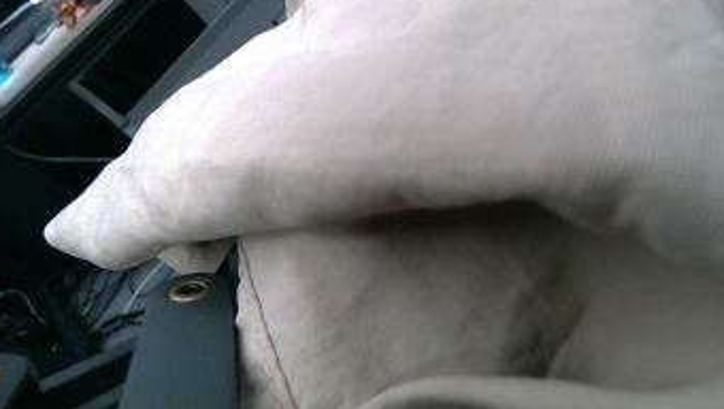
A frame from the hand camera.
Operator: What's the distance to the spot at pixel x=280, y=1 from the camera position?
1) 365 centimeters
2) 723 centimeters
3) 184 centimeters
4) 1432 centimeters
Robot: 3) 184 centimeters
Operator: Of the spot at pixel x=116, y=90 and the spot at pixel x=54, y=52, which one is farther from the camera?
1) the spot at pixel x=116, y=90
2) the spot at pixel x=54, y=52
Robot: 1) the spot at pixel x=116, y=90
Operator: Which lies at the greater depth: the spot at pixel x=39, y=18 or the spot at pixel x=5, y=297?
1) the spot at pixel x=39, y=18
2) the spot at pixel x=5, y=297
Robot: 2) the spot at pixel x=5, y=297
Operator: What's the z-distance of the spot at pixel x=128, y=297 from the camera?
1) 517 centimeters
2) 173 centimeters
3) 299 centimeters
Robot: 2) 173 centimeters
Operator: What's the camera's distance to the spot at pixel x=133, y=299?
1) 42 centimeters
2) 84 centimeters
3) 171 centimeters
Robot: 3) 171 centimeters
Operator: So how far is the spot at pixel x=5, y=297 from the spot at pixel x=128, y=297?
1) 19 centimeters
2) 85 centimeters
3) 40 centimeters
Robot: 3) 40 centimeters
